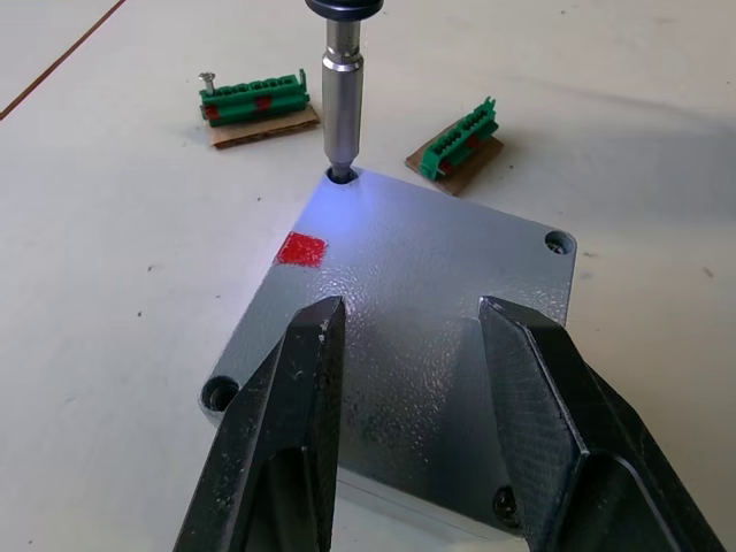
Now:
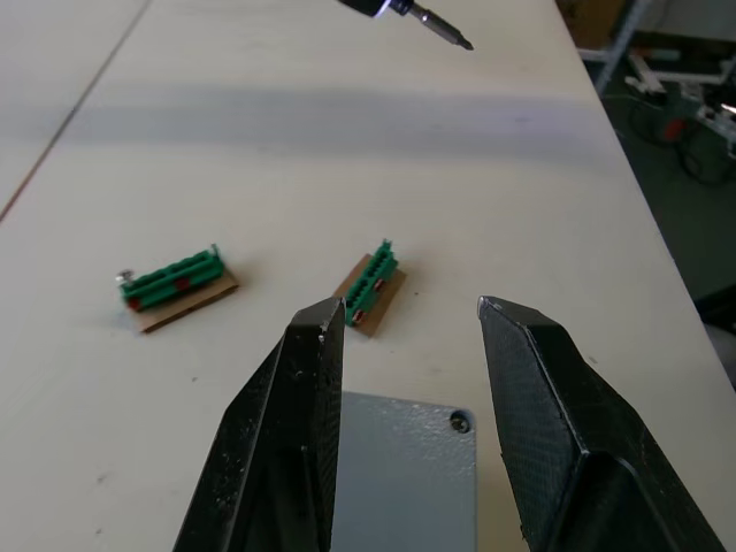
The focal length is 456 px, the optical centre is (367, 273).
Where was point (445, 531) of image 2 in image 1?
hidden
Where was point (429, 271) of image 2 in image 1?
[530, 148]
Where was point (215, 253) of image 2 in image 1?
[302, 80]
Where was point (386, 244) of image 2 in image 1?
[489, 103]
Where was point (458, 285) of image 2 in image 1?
[560, 167]
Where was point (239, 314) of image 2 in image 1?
[316, 149]
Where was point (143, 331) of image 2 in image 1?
[214, 146]
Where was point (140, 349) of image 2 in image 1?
[210, 163]
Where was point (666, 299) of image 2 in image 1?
out of view
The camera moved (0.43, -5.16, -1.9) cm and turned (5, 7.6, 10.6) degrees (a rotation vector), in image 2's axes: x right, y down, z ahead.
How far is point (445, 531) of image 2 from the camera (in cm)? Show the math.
In image 1: hidden, so can't triangulate
Depth ~ 12.6 cm
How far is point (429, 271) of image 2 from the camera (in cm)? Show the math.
In image 1: (530, 148)
Lens distortion: small
With the camera's turn undone = (530, 148) rotated by (-5, -7.6, -10.6) degrees = (442, 172)
Parallax in y = 172 - 271 = -99 px
Pixels from centre = 172 - 273 = -101 px
Depth = (focal length * move down - pixels from centre * move ahead) / parallax = (456 * (-5.16) - (-101) * (-1.9)) / (-99) = (-2352.96 - 191.9) / (-99) = -2544.86 / (-99) = 25.7 cm
